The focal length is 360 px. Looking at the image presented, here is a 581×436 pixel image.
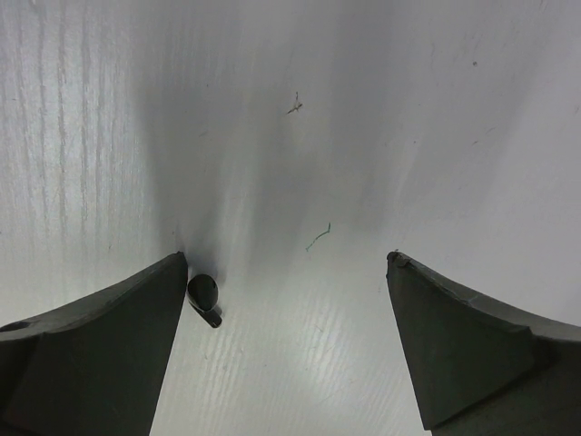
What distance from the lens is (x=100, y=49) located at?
109 mm

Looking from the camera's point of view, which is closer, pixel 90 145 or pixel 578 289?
pixel 90 145

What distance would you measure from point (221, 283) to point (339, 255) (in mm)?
56

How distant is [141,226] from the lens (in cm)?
14.1

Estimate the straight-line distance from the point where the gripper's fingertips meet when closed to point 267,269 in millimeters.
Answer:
18

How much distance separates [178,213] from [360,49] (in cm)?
9.2

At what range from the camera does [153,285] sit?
113mm

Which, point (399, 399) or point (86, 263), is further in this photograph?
point (399, 399)

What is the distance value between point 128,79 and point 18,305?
10.7cm

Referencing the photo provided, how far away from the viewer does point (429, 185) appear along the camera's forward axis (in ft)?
0.521

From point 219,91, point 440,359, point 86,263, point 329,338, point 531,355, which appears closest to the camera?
point 531,355

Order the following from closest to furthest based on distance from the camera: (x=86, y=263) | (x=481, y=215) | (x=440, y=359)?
(x=440, y=359) → (x=86, y=263) → (x=481, y=215)

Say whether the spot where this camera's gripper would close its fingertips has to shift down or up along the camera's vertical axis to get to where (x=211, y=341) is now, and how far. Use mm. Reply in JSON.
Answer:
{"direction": "down", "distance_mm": 45}

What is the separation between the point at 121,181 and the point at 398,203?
0.115 meters

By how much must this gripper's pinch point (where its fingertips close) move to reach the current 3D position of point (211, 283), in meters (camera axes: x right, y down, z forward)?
(-0.032, 0.011, 0.005)

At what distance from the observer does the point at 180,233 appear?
0.146 m

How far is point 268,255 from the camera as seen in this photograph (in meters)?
0.160

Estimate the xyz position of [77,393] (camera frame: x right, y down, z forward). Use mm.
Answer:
(-44, 36, 72)

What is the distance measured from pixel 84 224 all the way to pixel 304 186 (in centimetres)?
8.7

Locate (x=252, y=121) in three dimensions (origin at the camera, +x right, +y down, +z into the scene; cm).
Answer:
(-1.4, -3.6, 13.0)

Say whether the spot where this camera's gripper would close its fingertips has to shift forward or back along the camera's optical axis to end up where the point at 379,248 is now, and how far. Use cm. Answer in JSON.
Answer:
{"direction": "forward", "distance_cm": 2.1}

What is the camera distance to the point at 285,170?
14.1cm

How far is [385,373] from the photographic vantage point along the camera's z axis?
0.222m

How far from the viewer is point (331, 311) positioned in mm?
185

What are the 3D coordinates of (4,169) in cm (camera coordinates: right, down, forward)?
(-9.8, -1.7, 12.1)

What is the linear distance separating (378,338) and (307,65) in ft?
0.501

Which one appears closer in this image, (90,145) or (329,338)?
(90,145)
